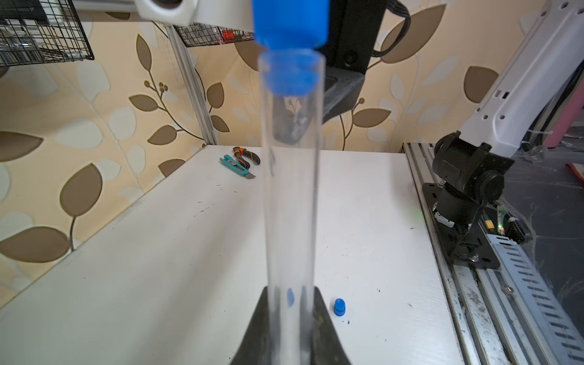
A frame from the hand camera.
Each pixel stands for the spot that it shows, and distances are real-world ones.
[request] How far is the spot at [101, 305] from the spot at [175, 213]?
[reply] Approx. 8.0 inches.
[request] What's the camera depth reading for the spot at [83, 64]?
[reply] Approx. 17.7 inches.
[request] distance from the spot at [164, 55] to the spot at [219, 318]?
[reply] Approx. 27.7 inches.
